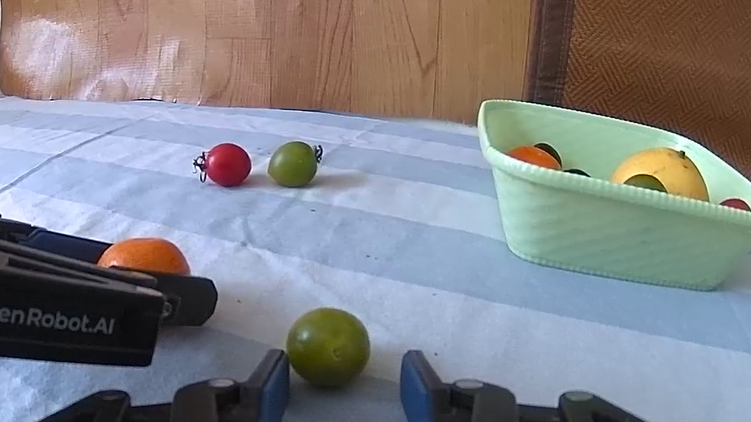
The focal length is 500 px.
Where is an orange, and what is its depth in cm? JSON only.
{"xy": [142, 253], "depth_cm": 18.5}
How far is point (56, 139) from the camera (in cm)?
41.7
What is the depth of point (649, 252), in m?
0.212
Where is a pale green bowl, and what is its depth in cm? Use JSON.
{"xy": [591, 223], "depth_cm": 21.3}
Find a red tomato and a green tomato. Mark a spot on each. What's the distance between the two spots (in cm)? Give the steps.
Red tomato: pixel (224, 162), depth ~ 30.5 cm
Green tomato: pixel (292, 165), depth ~ 30.7 cm
Gap in the image plane ~ 4.2 cm
Depth gap = 30.7 - 30.5 = 0.2 cm
Distance = sqrt(gap in the image plane**2 + depth gap**2) = sqrt(4.2**2 + 0.2**2) = 4.2 cm
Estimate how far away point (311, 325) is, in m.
0.151
